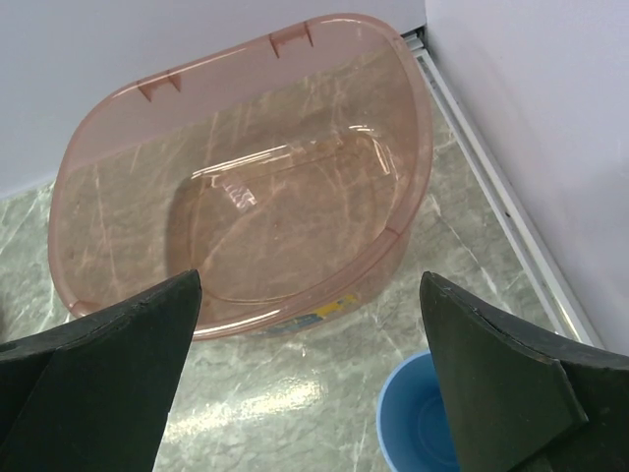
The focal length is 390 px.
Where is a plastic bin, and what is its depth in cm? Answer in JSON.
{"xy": [262, 166], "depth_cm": 57.4}
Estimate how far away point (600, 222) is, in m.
0.339
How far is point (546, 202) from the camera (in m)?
0.416
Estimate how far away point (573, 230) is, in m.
0.384
